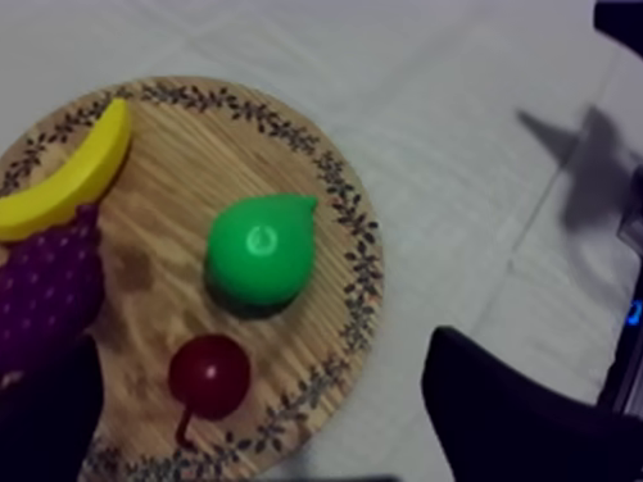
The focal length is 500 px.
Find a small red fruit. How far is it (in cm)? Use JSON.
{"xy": [209, 376], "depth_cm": 28.2}
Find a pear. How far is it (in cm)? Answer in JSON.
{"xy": [259, 250], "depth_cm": 29.8}
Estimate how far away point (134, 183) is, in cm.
38.1
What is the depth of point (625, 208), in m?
0.396
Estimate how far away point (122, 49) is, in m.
0.451
